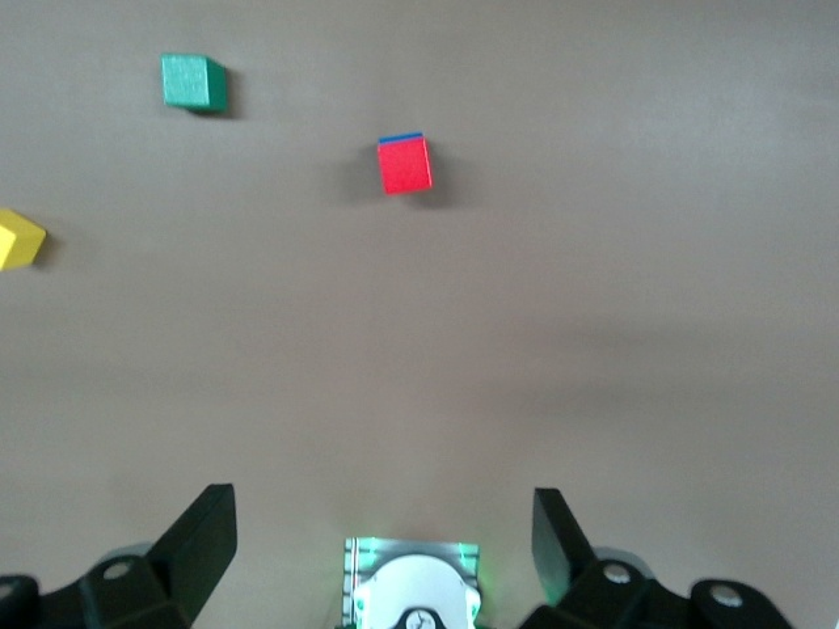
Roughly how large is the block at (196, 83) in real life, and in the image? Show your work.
Actual size ≈ 6.4 cm
Opposite edges: (163, 83), (226, 83)
Size in the image = 226 - 163 = 63 px
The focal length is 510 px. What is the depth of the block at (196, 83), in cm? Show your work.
Depth = focal length · actual size / size in the image = 510 · 6.4 / 63 = 51.8 cm
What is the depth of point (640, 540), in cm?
72.8
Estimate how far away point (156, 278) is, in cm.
62.6
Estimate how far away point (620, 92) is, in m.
0.576
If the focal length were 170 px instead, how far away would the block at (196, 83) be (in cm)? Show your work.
Depth = focal length · actual size / size in the image = 170 · 6.4 / 63 = 17.3 cm
